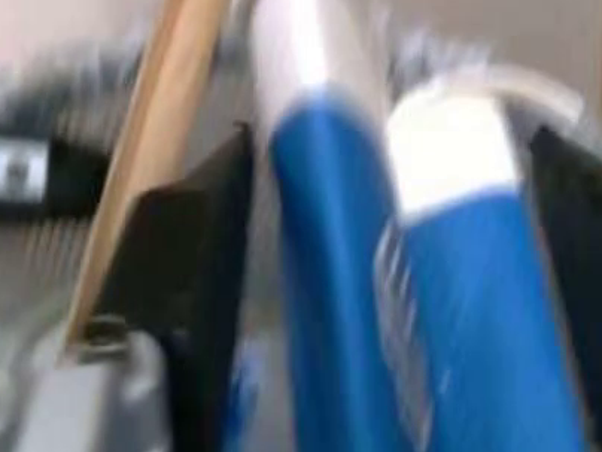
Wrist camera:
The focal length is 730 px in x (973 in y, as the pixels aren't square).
Input: Depth-wise, the point at x=79, y=182 or the point at x=574, y=60: which comes first?
Output: It's the point at x=79, y=182.
Input: Depth-wise, the point at x=510, y=30 or the point at x=152, y=160: which comes first?
Output: It's the point at x=152, y=160.
Input: distance from the point at x=152, y=160 to the point at x=510, y=30? (Unit: cm) Round it.
Output: Close to 72 cm.
